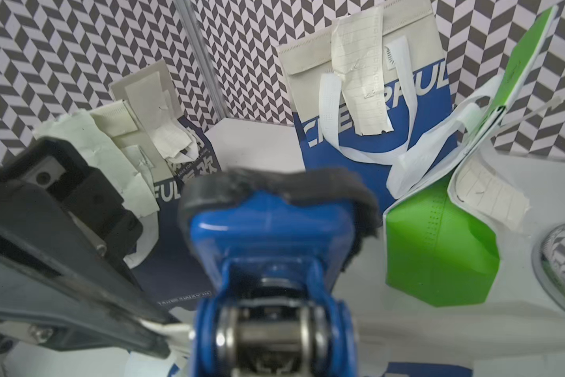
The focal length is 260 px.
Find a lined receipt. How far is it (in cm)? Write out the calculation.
Pixel: (357, 33)
Endpoints: (336, 74), (382, 70)
Size in pixels = sqrt((382 - 336)**2 + (74 - 70)**2) = 46 px
True size ~ 5.6 cm
Distance from the camera = focal length * true size / size in pixels = 260 * 5.6 / 46 = 31.7 cm
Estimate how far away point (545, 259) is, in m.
0.314
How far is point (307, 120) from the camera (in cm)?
33.0
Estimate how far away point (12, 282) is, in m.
0.089
